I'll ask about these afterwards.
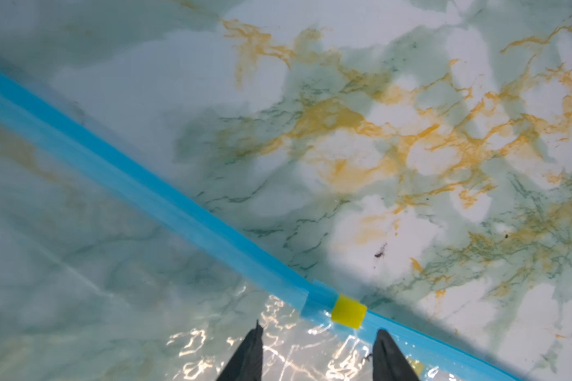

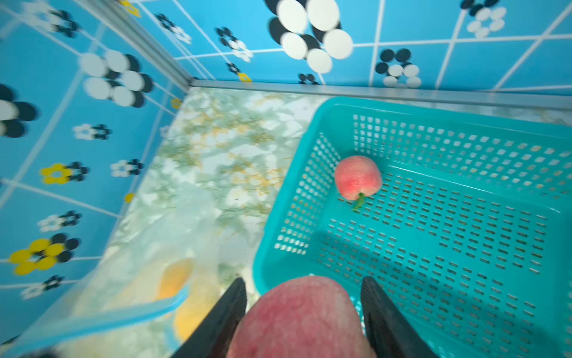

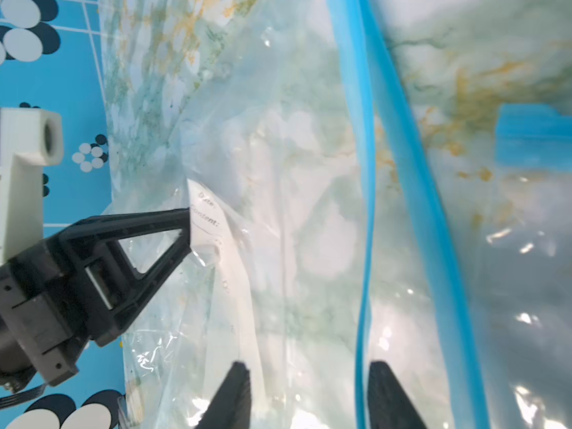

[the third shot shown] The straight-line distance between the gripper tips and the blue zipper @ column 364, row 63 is 10.1 centimeters.
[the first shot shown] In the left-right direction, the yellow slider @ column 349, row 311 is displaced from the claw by 1.6 centimeters right.
